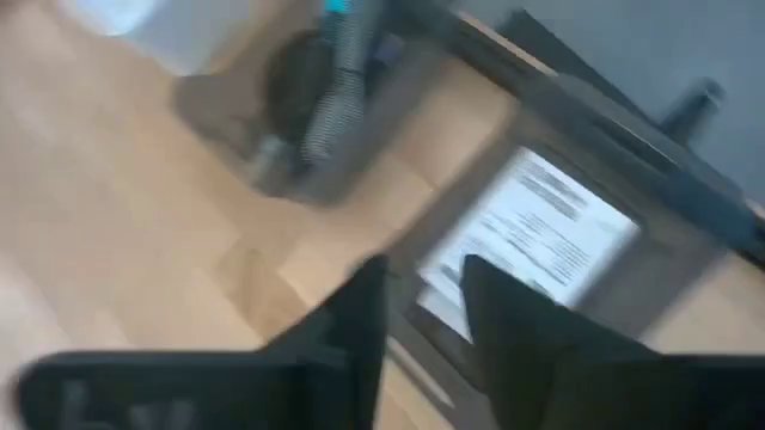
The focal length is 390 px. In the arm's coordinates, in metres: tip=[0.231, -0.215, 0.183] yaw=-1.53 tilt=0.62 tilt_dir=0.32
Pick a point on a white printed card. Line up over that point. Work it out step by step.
White printed card: at (539, 229)
Spot straight below the gripper: (443, 297)
Gap right in the picture ~ 0.058 m
Gap up in the picture ~ 0.039 m
Picture right, in the arm's axes = (cos(yaw), sin(yaw)) = (cos(-1.53), sin(-1.53)) = (0.041, -0.999)
Picture up, in the arm's axes = (-sin(yaw), cos(yaw)) = (0.999, 0.041)
Move = gap right * picture right + gap up * picture up = 0.058 * (0.041, -0.999) + 0.039 * (0.999, 0.041) = (0.041, -0.056) m
New position = tip + move = (0.231, -0.215) + (0.041, -0.056) = (0.272, -0.271) m
Distance to move = sqrt(0.041**2 + (-0.056)**2) = 0.069 m
Lined up already (within 0.02 m)? 0.069 >= 0.02, so no
